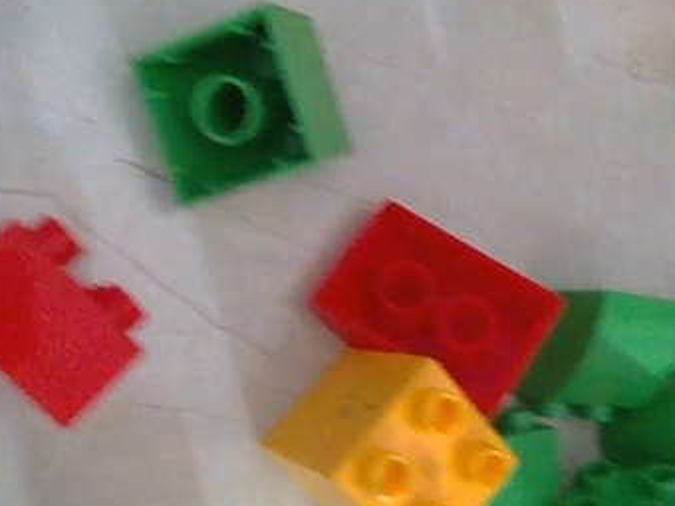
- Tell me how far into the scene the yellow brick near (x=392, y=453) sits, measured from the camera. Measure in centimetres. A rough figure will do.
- It's roughly 14 centimetres from the lens.
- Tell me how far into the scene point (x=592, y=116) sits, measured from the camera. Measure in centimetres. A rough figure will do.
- It's roughly 23 centimetres from the lens.
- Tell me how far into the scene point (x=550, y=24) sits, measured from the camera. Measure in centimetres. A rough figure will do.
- It's roughly 22 centimetres from the lens.
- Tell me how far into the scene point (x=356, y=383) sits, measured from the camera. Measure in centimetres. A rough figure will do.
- It's roughly 17 centimetres from the lens.
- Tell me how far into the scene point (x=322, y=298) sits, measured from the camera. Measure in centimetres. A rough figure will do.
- It's roughly 18 centimetres from the lens.
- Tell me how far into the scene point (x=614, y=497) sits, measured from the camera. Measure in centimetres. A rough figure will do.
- It's roughly 19 centimetres from the lens.
